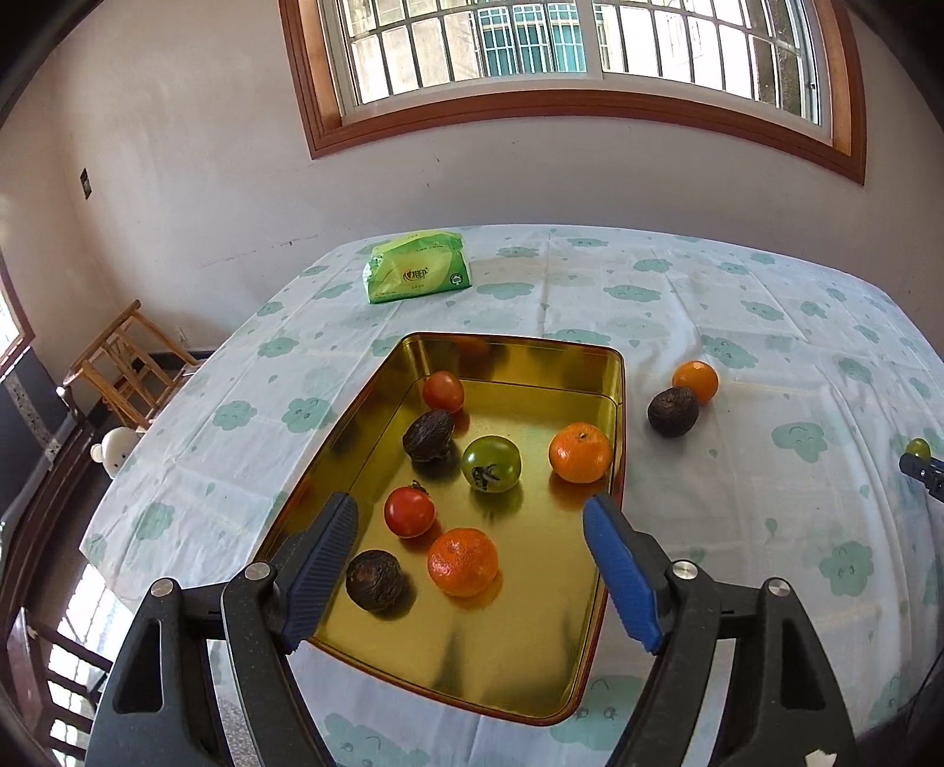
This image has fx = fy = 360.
Prompt: Pretend the robot grabs the dark wrinkled fruit at (673,411) and brings it to the tangerine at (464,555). Does the gripper carry it left or right in the frame?
Response: left

Prompt: Hey, can you tell me if the green tomato at (493,459) is wider than 9 cm?
Response: No

Prompt: If someone slid the dark wrinkled fruit at (673,411) over to the tangerine, would it travel up or down in the frame?
Response: down

